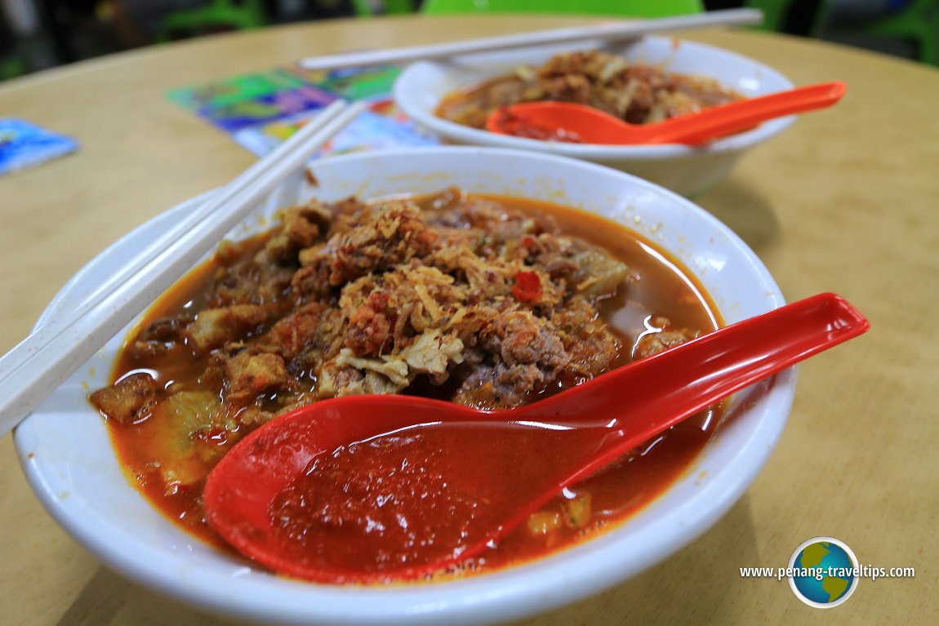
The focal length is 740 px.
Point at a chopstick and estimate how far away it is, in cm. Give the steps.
Pixel: (540, 38)
Opposite edges: (300, 64), (762, 12)
Apparent span = √((762 - 300)² + (64 - 12)²) = 465 px
Physical span ≈ 21.3 cm
Distance = focal length × physical span / apparent span = 740 × 21.3 / 465 = 33.9 cm
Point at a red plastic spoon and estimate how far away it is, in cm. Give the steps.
Pixel: (467, 453)
Opposite edges: (223, 533), (865, 326)
Apparent span = √((865 - 223)² + (533 - 326)²) = 675 px
Physical span ≈ 13.8 cm
Distance = focal length × physical span / apparent span = 740 × 13.8 / 675 = 15.1 cm
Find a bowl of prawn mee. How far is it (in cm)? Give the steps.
Pixel: (603, 87)
Opposite edges: (394, 87), (792, 118)
Apparent span = √((792 - 394)² + (118 - 87)²) = 399 px
Physical span ≈ 16.8 cm
Distance = focal length × physical span / apparent span = 740 × 16.8 / 399 = 31.2 cm
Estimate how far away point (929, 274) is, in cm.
22.8
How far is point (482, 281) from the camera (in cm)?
18.3
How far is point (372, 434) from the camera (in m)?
0.158
